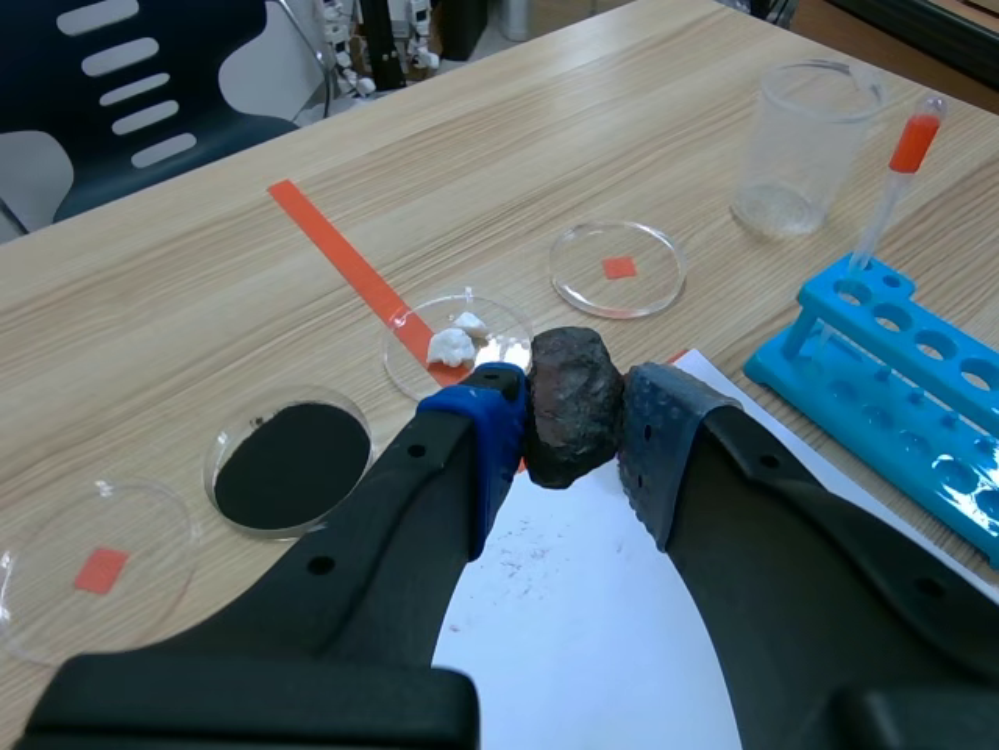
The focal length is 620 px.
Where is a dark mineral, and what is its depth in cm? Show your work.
Position in the image: (573, 382)
Endpoints: (570, 483), (579, 328)
Size in pixels = sqrt((579 - 570)^2 + (483 - 328)^2) = 155 px
Physical size: about 3.8 cm
Distance = focal length * physical size / size in pixels = 620 * 3.8 / 155 = 15.2 cm
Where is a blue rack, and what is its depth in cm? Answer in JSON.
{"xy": [879, 410], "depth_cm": 32.3}
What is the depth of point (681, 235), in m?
0.433
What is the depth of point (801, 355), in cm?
34.4
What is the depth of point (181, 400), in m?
0.352
